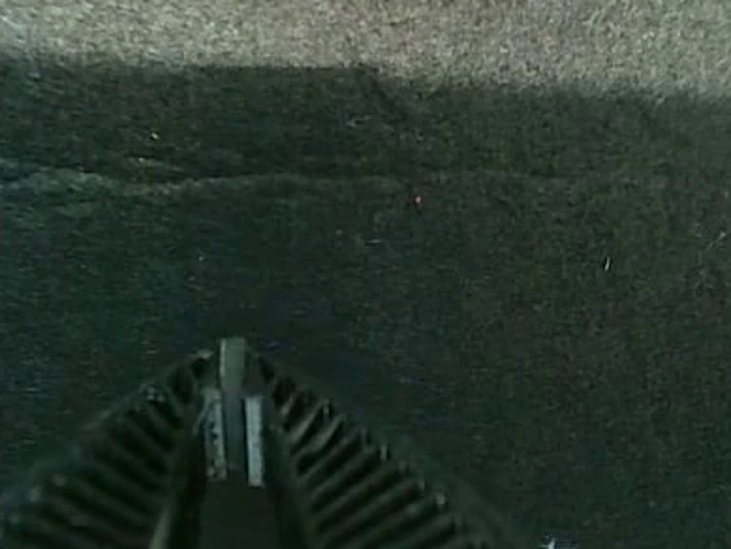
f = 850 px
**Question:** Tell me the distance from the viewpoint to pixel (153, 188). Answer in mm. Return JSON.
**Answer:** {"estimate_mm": 197}

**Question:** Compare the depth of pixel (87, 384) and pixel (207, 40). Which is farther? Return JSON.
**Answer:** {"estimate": "pixel (87, 384)"}

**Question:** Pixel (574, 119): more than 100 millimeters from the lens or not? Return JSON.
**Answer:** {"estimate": true}

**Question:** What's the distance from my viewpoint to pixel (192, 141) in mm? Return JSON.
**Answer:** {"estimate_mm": 193}

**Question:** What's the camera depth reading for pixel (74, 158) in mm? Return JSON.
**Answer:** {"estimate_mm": 193}

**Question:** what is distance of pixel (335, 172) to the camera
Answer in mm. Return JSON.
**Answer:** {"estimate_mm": 197}

